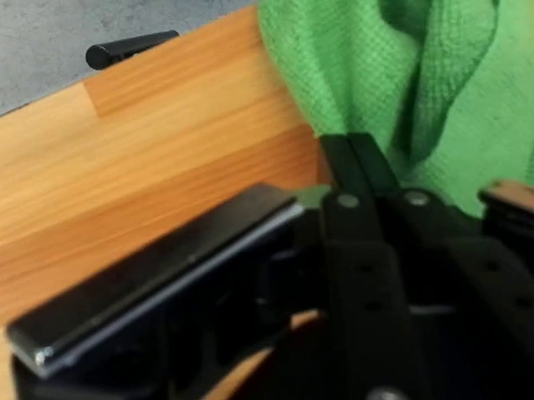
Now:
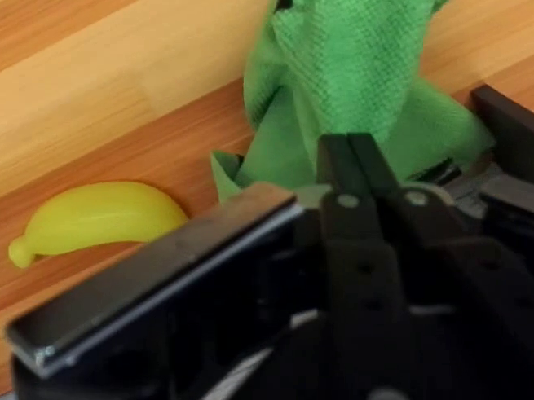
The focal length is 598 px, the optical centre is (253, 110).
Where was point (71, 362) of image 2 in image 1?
on the gripper
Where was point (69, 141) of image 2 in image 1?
hidden
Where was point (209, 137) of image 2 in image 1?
hidden
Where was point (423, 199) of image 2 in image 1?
on the gripper
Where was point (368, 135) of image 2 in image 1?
on the gripper
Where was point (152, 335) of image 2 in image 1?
on the gripper
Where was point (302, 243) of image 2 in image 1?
on the gripper
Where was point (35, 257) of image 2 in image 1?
out of view
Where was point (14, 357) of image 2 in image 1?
on the gripper
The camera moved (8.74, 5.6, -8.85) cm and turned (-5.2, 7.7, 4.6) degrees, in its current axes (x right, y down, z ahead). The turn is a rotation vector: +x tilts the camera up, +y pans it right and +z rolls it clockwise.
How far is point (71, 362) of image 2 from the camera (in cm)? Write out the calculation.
Match in image 1: it moves with the camera, so can't triangulate
Estimated depth ≈ 8.2 cm
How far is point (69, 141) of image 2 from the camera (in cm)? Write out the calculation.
Match in image 1: hidden, so can't triangulate
Estimated depth ≈ 32.8 cm
